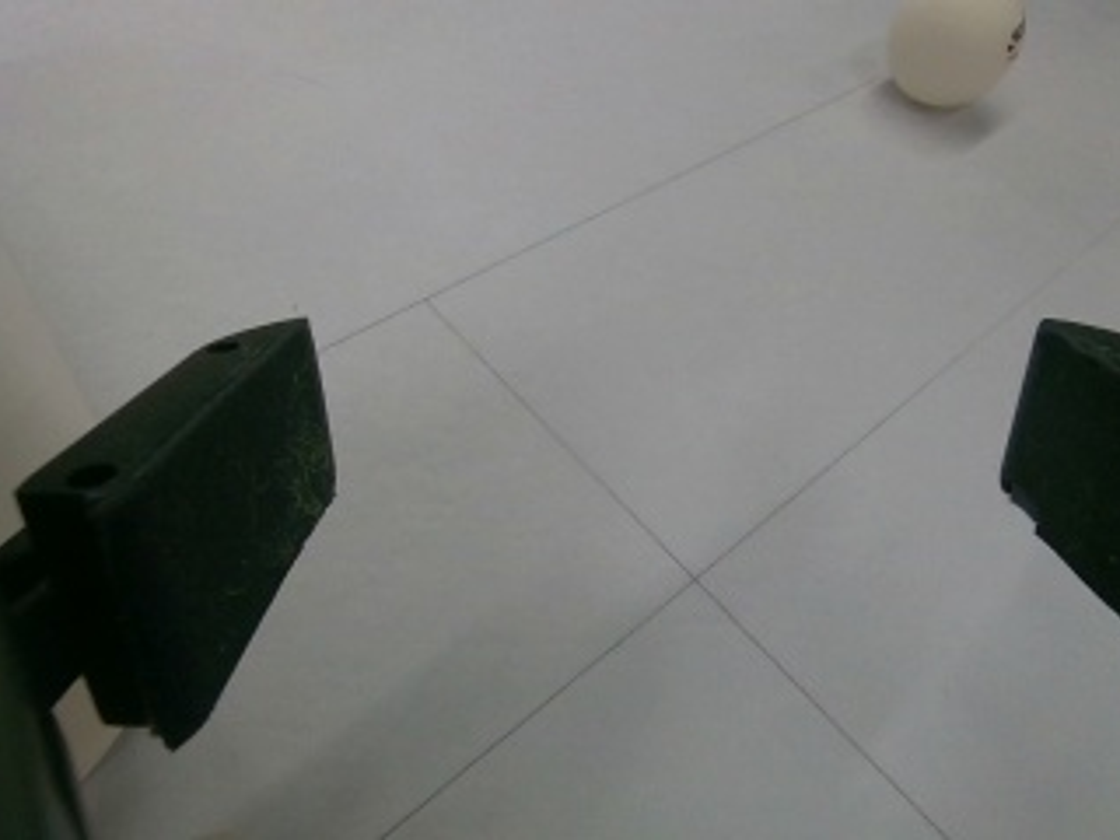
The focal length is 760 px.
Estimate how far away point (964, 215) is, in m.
0.22
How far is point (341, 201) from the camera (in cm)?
19.8
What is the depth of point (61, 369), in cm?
16.1
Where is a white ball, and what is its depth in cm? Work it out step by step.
Position in the image: (950, 68)
Edge pixels: (890, 54), (1016, 54)
Size in the image = 1016 - 890 = 126 px
Actual size ≈ 3.6 cm
Distance = focal length * actual size / size in the image = 760 * 3.6 / 126 = 21.7 cm
